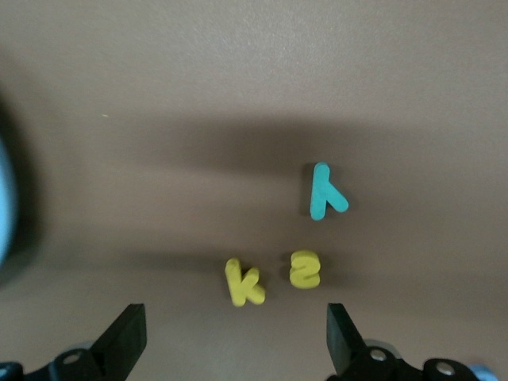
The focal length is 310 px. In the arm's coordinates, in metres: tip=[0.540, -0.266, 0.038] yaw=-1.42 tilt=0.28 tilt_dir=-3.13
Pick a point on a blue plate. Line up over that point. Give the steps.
Blue plate: pixel (8, 186)
Going straight down, the gripper lands at: (243, 260)
Gap right in the picture ≈ -0.128 m
Gap up in the picture ≈ 0.063 m
Picture right, in the arm's axes = (cos(yaw), sin(yaw)) = (cos(-1.42), sin(-1.42)) = (0.150, -0.989)
Picture up, in the arm's axes = (-sin(yaw), cos(yaw)) = (0.989, 0.150)
Move = gap right · picture right + gap up · picture up = -0.128 · (0.150, -0.989) + 0.063 · (0.989, 0.150) = (0.043, 0.136) m
Goal = tip + move = (0.540, -0.266) + (0.043, 0.136) = (0.583, -0.130) m
Length of the move = √(0.043² + 0.136²) = 0.143 m
Lined up to begin with (within 0.02 m)? 0.143 ≥ 0.02, so no
